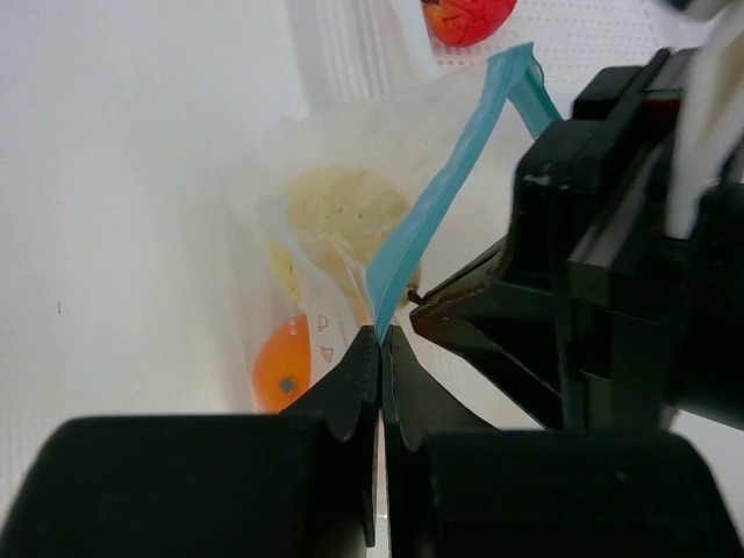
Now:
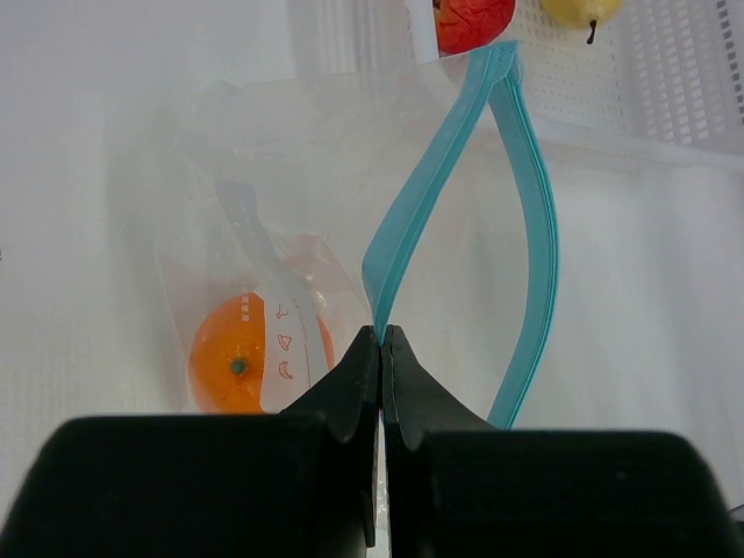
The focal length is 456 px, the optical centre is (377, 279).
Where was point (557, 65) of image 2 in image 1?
[581, 36]
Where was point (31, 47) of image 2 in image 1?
[71, 120]
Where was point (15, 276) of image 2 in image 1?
[74, 325]
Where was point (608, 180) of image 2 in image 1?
hidden
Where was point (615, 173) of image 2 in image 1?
hidden
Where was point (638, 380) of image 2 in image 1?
hidden
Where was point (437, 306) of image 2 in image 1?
hidden
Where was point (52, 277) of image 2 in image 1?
[105, 322]
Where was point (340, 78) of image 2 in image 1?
[350, 93]
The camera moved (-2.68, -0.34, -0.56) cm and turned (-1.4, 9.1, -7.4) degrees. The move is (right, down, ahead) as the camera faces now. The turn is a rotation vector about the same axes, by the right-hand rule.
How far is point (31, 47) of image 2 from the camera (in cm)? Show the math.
Same point in image 1: (71, 120)
Lens distortion: small
Corrected for the turn = (71, 120) rotated by (1.4, -9.1, 7.4) degrees = (-23, 37)
Disparity in x = -23 − 31 = -54 px
Pixels from centre = -23 − 377 = -400 px
Depth = (focal length × move right − pixels from centre × move ahead) ÷ disparity = (456 × (-2.68) − (-400) × (-0.56)) ÷ (-54) = (-1222.08 − 224) ÷ (-54) = -1446.08 ÷ (-54) = 26.8 cm
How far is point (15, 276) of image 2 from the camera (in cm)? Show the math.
Same point in image 1: (74, 325)
Lens distortion: small
Corrected for the turn = (74, 325) rotated by (1.4, -9.1, 7.4) degrees = (-47, 269)
Disparity in x = -47 − 15 = -62 px
Pixels from centre = -47 − 377 = -424 px
Depth = (focal length × move right − pixels from centre × move ahead) ÷ disparity = (456 × (-2.68) − (-424) × (-0.56)) ÷ (-62) = (-1222.08 − 237.44) ÷ (-62) = -1459.52 ÷ (-62) = 23.5 cm
